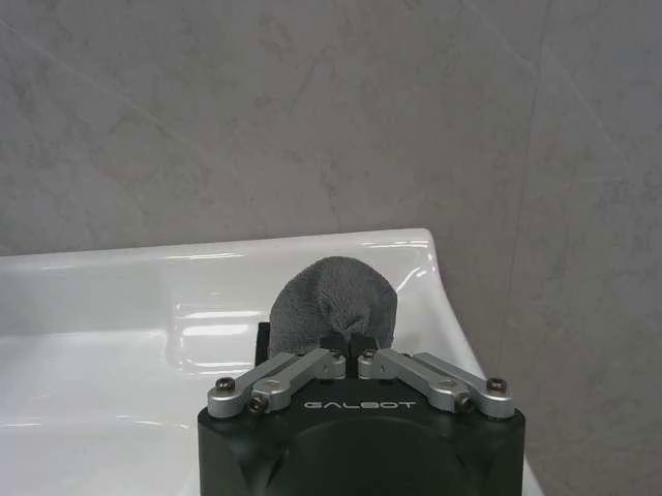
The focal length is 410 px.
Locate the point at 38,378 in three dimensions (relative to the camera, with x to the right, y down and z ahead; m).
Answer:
(-0.227, 0.101, 0.315)

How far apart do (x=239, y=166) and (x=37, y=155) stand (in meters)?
0.165

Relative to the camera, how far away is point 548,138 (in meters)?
0.329

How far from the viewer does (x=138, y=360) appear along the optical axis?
0.326m

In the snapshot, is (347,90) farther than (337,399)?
Yes

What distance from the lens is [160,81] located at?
30.4cm

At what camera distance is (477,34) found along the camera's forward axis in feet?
0.969

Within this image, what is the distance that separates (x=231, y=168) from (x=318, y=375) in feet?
0.760

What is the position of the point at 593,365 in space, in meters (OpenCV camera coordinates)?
(0.290, 0.124, 0.432)

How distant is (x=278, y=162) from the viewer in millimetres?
332

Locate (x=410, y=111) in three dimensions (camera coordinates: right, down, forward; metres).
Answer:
(0.067, -0.111, 0.317)

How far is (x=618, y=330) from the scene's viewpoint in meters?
0.415

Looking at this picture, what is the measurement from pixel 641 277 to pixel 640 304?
33mm

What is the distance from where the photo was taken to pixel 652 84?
31.4 centimetres

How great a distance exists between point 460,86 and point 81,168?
12.36 inches

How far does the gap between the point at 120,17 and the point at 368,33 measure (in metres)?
0.179

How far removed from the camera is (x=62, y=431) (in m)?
0.285

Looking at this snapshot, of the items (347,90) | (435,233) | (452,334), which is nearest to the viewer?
(452,334)

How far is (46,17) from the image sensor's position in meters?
0.284

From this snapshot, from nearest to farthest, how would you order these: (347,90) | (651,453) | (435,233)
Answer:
(347,90) → (435,233) → (651,453)

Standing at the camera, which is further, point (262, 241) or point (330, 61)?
point (262, 241)

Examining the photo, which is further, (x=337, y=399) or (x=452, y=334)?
(x=452, y=334)

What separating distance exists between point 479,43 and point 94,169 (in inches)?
12.63
